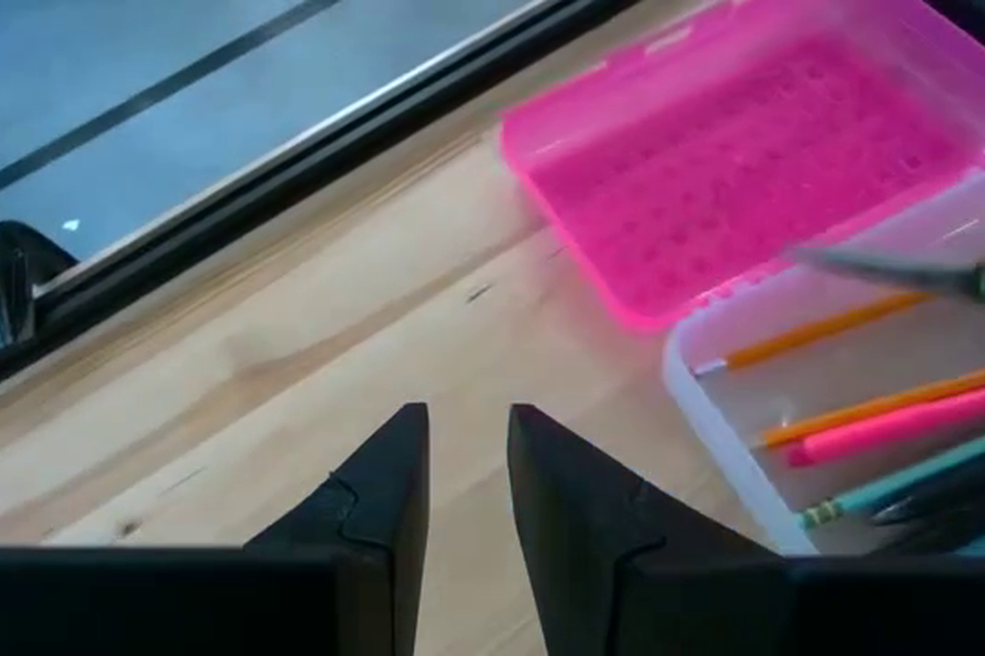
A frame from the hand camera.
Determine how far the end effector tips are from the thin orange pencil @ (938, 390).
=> about 23.8 cm
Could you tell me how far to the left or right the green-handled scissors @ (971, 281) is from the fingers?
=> 22.9 cm right
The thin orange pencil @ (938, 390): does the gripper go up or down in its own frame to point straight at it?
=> down
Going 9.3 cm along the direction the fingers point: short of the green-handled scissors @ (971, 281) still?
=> yes
